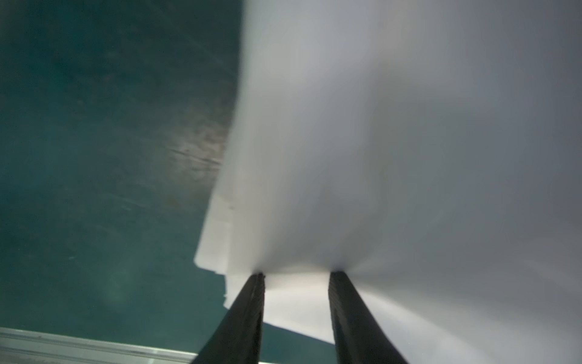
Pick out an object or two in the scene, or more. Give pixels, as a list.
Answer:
- folded white raincoat (378,126)

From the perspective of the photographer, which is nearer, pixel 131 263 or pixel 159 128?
pixel 159 128

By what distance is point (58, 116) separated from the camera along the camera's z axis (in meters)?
0.075

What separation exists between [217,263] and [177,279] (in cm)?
3.0

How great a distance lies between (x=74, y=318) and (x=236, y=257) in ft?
0.477

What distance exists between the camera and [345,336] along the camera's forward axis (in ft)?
0.223

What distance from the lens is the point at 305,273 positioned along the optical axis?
0.098 meters

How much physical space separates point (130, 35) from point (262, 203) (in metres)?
0.066

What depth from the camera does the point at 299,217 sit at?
8.3 cm

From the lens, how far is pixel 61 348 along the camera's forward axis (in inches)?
6.53

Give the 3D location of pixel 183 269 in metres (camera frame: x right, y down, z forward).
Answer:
(-0.057, 0.046, 0.109)

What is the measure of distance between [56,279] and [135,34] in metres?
0.150

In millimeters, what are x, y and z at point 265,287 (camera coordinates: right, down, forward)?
(-13, 53, 106)

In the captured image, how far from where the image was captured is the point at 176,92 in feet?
0.224

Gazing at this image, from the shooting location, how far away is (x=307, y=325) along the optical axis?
123 mm

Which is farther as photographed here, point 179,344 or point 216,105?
point 179,344

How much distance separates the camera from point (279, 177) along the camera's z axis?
77 mm
